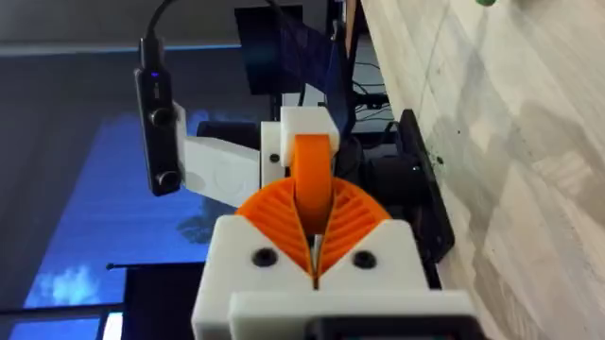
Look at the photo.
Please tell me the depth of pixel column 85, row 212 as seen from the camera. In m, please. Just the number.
2.53
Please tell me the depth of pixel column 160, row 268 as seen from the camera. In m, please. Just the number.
1.48
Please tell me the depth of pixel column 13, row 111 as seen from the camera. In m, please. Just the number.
2.86
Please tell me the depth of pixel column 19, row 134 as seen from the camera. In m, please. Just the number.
2.77
